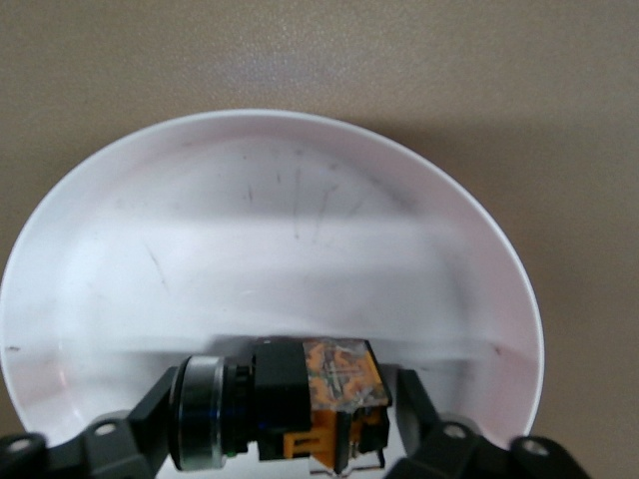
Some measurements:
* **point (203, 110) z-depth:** 12.4 centimetres
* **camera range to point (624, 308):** 13.9 centimetres
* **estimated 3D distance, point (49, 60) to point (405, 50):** 11.1 centimetres
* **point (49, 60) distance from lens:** 12.1 centimetres
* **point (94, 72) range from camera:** 12.1 centimetres
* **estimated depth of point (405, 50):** 11.6 centimetres
